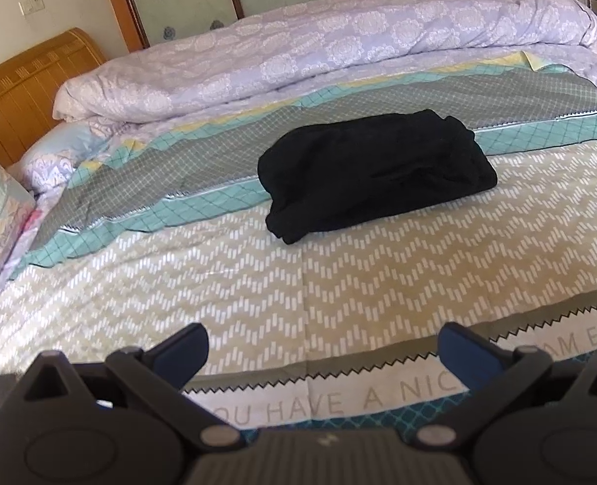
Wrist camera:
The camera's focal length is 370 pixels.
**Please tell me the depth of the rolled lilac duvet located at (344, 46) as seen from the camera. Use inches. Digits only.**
34.5

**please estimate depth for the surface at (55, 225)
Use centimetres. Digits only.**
64.5

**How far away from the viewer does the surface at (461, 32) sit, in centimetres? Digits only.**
79.9

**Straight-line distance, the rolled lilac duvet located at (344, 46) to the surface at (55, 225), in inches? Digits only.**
32.7

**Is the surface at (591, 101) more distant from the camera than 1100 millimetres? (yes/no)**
No.

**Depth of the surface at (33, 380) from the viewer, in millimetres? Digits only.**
70

